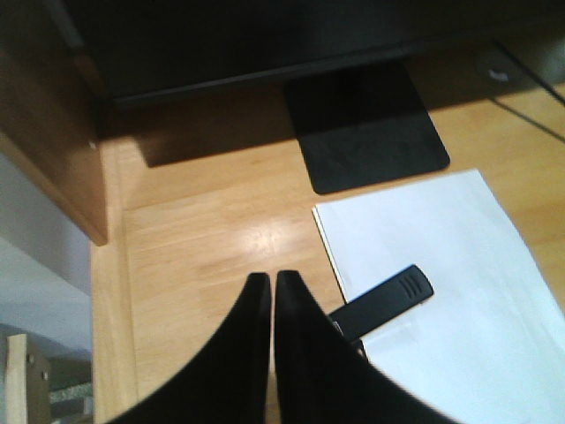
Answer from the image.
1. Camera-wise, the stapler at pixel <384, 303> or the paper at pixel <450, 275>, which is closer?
Going with the stapler.
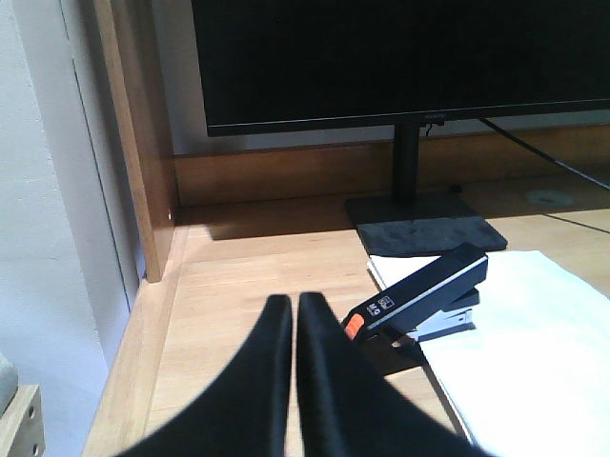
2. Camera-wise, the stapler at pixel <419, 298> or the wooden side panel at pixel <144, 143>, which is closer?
Going with the stapler.
